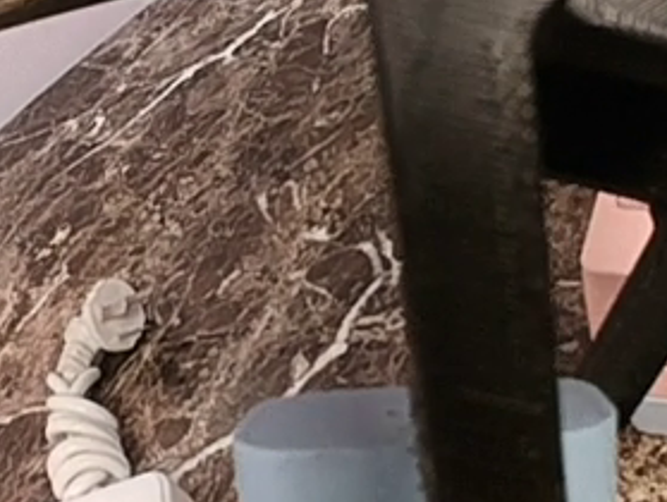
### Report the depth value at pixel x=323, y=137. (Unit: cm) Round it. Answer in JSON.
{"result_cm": 43}

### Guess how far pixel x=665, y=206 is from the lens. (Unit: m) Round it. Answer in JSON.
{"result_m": 0.12}

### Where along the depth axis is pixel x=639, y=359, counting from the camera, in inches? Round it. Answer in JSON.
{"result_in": 5}

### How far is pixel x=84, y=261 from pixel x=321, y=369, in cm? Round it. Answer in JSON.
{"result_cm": 17}

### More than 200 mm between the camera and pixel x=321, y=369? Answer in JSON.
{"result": true}

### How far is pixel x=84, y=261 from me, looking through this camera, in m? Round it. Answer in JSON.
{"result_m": 0.43}

